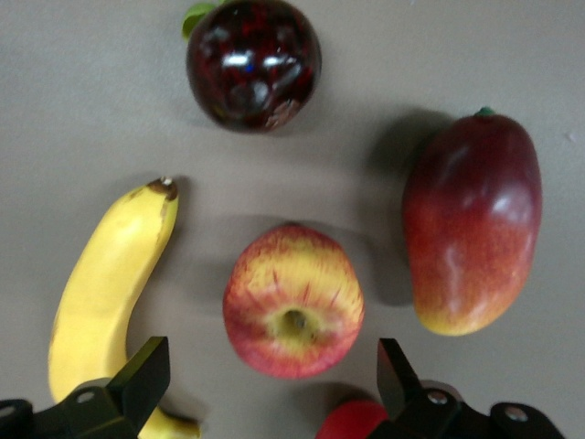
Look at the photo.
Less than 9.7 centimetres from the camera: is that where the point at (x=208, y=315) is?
no
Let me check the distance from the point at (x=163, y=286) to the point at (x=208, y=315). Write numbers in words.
three centimetres
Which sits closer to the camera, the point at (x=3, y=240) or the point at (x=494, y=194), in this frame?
the point at (x=494, y=194)
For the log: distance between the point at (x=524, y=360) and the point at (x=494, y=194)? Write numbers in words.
seventeen centimetres
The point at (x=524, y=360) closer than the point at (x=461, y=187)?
no
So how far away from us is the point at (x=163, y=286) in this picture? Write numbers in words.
twenty-three centimetres
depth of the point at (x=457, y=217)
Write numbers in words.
sixteen centimetres
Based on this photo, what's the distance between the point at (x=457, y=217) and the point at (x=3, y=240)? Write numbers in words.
twenty-six centimetres
